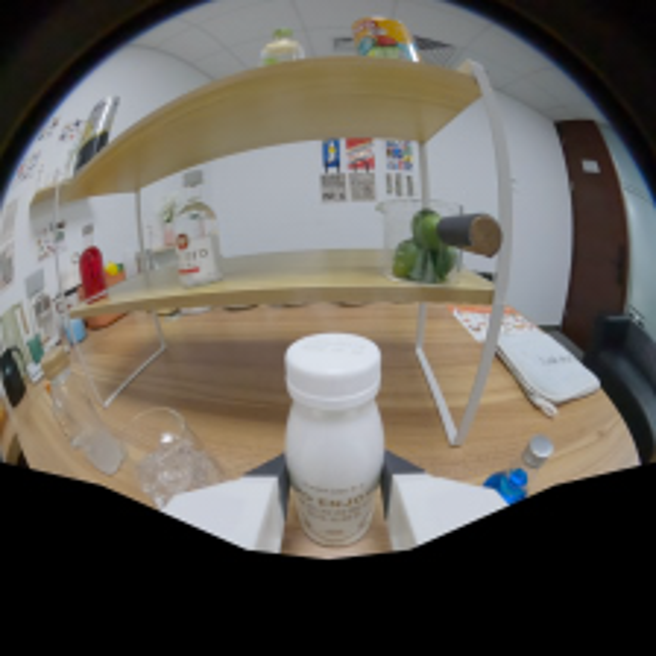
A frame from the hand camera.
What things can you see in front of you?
A white bottle between the gripper's jaws, a wooden shelf holding a clear bottle and a glass container of green items, clear glasses, a blue object, a small silver item and a white pouch on the table, and posters on the wall.
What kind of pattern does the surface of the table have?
Wood grain
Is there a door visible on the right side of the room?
Yes, a dark brown one
Of the spot at (165, 276) and the small blue cap @ (508, 484), which lies nearer to the camera?
The small blue cap @ (508, 484)
Quick one: depth of the two-tier wooden shelf @ (294, 279)? [metres]
0.181 m
